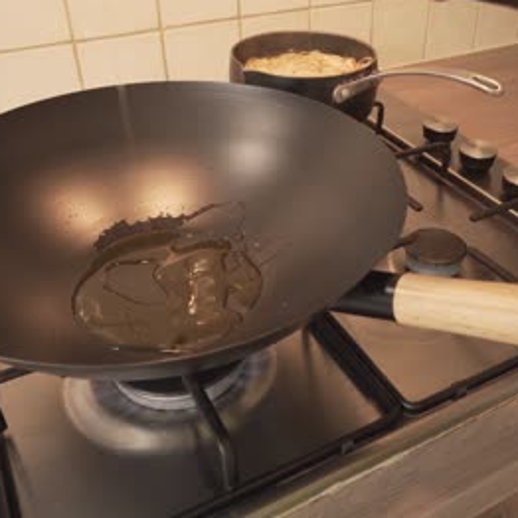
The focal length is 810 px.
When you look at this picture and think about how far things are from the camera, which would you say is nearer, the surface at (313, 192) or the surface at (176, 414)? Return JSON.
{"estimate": "surface at (176, 414)"}
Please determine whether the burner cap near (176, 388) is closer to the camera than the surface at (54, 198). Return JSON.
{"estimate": true}
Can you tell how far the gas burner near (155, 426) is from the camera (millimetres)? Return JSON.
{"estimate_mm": 503}
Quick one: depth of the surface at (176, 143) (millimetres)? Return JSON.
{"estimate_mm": 643}
